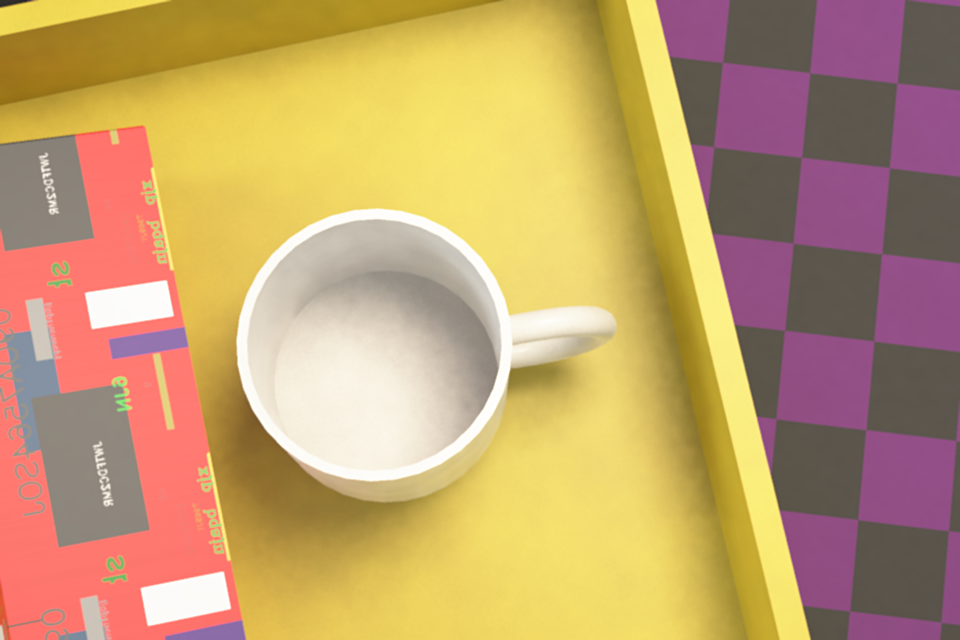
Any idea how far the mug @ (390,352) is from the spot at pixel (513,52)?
Somewhere around 4.8 inches.
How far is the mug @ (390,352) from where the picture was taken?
That's 27.6 inches.
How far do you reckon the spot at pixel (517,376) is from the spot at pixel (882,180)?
~6.0 inches
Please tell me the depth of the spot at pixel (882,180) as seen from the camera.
The camera is 28.3 inches from the spot at pixel (882,180).
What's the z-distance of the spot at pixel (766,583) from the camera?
Somewhere near 24.5 inches.
